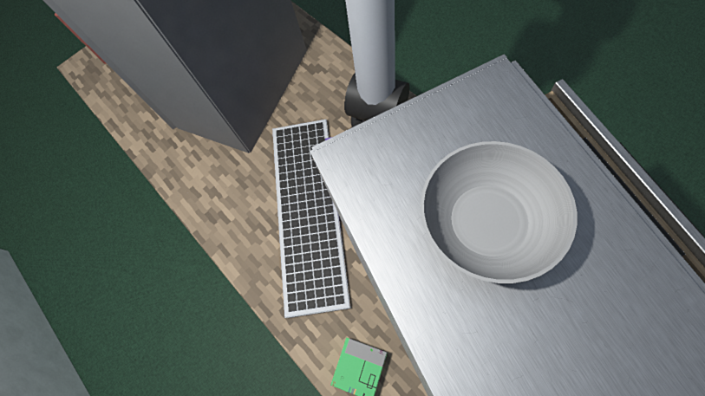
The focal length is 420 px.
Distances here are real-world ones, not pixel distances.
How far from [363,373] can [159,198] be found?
126.1 cm

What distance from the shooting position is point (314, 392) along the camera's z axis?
135.1 centimetres

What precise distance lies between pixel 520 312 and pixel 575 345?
4.9 cm

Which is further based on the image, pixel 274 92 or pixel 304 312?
pixel 274 92

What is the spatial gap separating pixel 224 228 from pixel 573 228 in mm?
732

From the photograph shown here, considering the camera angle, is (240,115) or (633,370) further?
(240,115)

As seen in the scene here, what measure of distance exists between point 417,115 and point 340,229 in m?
0.453

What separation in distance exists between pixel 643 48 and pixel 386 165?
1761 mm

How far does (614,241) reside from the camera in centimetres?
38.7

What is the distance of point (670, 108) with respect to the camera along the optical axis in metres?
1.559

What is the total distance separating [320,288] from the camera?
826mm

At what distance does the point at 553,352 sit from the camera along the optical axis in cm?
36.0

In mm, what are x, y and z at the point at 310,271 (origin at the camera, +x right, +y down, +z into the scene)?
(-86, 148, 841)

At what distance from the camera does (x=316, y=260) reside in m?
0.851

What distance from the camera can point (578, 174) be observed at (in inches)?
16.31

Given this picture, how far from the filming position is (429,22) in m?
1.841

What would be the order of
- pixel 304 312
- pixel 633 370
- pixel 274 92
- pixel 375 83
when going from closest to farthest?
pixel 633 370 < pixel 375 83 < pixel 304 312 < pixel 274 92

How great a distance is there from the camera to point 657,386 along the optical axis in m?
0.343

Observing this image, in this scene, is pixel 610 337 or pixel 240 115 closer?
pixel 610 337

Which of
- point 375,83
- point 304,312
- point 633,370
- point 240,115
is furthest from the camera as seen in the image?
point 240,115

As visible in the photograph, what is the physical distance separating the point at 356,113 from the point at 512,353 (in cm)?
59.8

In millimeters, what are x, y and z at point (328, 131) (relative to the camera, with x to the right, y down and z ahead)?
(-57, -156, 969)

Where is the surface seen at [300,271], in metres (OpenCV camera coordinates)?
(-0.106, 0.149, 0.847)
